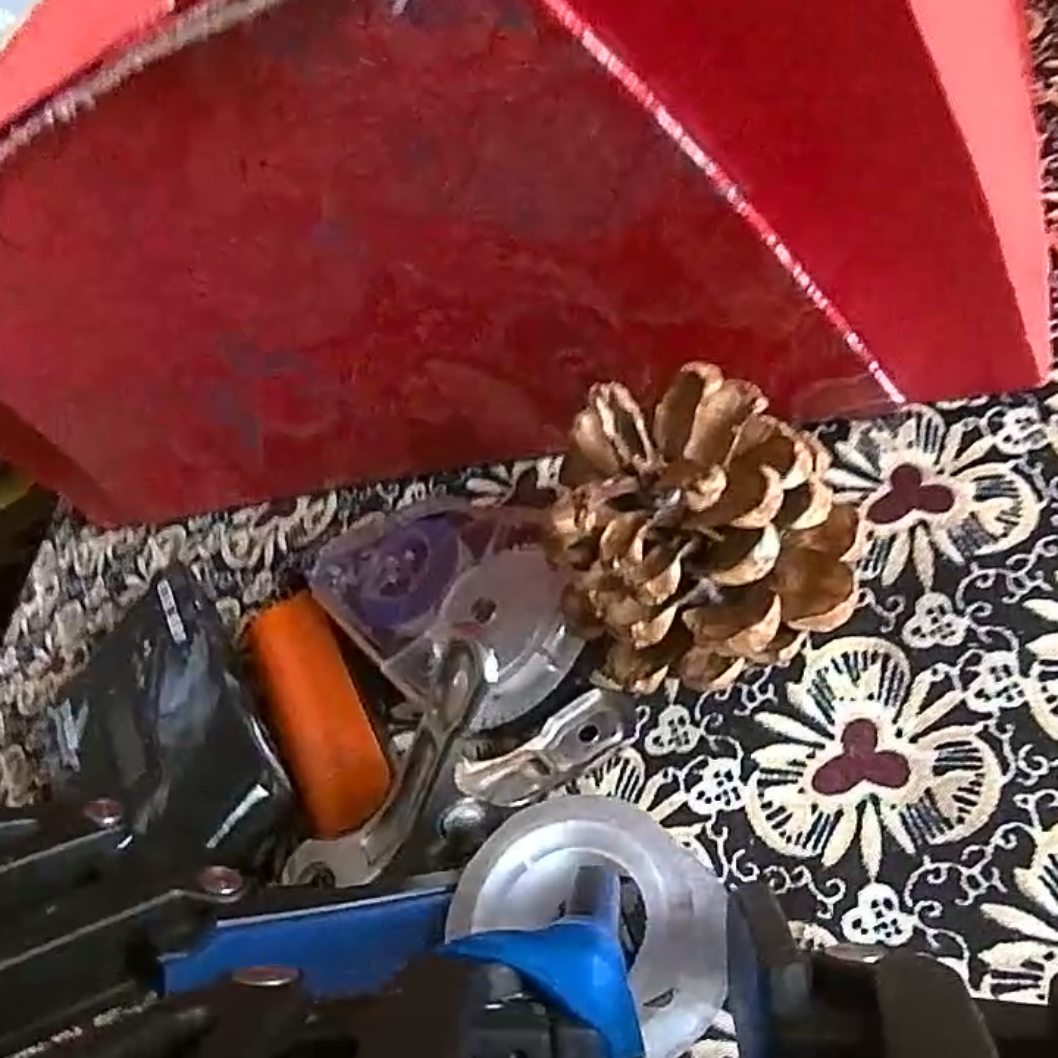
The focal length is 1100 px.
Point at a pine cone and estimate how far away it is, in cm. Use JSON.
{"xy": [706, 544], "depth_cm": 17.3}
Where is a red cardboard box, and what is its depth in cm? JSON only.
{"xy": [592, 34], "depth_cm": 13.1}
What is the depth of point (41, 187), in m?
0.17
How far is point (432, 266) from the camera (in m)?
0.18
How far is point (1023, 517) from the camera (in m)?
0.17
